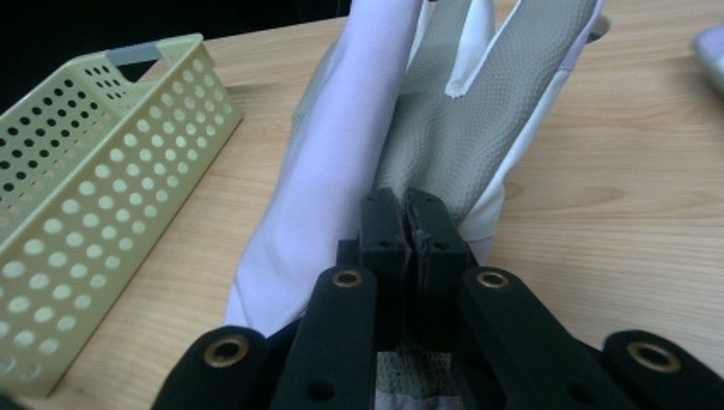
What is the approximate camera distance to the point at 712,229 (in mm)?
173

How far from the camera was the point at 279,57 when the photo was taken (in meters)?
0.428

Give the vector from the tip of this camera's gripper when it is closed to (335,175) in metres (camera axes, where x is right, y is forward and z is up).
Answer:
(-0.017, 0.003, 0.016)

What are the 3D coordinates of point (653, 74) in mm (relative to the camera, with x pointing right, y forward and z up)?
(191, 241, 85)

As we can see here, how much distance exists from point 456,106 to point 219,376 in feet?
0.344

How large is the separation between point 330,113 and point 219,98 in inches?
10.21

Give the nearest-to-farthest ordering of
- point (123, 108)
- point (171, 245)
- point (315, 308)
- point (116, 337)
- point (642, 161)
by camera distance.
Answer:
1. point (315, 308)
2. point (642, 161)
3. point (116, 337)
4. point (171, 245)
5. point (123, 108)

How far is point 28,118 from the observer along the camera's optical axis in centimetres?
37.4

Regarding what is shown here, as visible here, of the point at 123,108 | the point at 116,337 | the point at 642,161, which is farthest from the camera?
the point at 123,108

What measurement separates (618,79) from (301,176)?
242mm

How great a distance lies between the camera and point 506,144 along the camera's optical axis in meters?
0.109

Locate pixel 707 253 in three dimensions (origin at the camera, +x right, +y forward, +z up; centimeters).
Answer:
(15.7, 16.7, -2.2)

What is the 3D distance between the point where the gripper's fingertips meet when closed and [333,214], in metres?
0.018

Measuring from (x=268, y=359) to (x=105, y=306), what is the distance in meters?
0.269

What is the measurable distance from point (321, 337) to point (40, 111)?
476mm

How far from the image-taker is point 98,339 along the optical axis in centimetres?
25.1

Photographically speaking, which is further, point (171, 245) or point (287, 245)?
point (171, 245)

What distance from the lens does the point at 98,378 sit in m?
0.232

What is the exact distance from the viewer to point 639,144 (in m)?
0.212

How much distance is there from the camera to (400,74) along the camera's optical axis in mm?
121

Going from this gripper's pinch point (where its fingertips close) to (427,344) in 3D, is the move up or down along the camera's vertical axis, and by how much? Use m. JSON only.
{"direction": "down", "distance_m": 0.025}

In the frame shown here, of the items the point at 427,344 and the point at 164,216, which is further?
the point at 164,216

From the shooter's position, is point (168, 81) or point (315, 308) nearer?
point (315, 308)

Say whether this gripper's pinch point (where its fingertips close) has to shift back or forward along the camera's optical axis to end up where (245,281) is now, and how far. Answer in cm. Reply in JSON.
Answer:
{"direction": "forward", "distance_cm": 2.2}

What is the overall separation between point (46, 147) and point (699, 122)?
550 mm

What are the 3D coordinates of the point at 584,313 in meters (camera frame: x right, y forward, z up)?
(0.102, 0.168, -0.050)

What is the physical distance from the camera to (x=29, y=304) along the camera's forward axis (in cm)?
21.9
